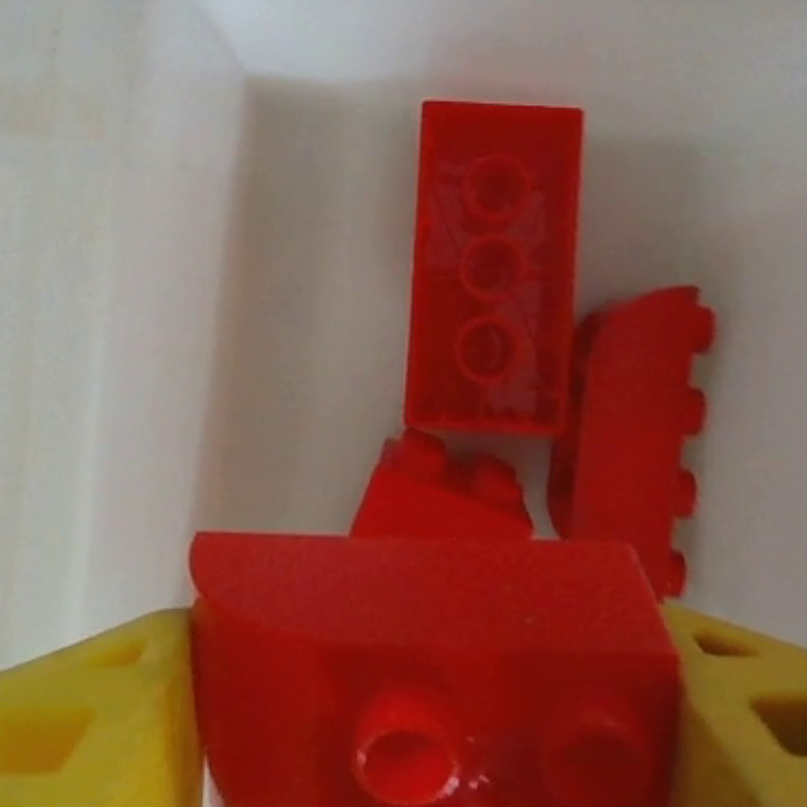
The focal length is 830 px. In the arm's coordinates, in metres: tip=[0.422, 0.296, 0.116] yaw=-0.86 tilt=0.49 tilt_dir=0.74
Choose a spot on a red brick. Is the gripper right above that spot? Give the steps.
Red brick: pixel (425, 607)
Where the gripper would land: (417, 658)
Error right in the image ~ 0.001 m
Error up in the image ~ 0.011 m
Image right, in the arm's axes = (cos(yaw), sin(yaw)) = (cos(-0.86), sin(-0.86)) = (0.652, -0.758)
Image up, in the arm's axes = (-sin(yaw), cos(yaw)) = (0.758, 0.652)
Move = error right * image right + error up * image up = 0.001 * (0.652, -0.758) + 0.011 * (0.758, 0.652) = (0.009, 0.006) m
Goal = tip + move = (0.422, 0.296) + (0.009, 0.006) = (0.431, 0.302) m
Length of the move = sqrt(0.009**2 + 0.006**2) = 0.011 m
Lined up (within 0.02 m)? 0.011 < 0.02, so yes
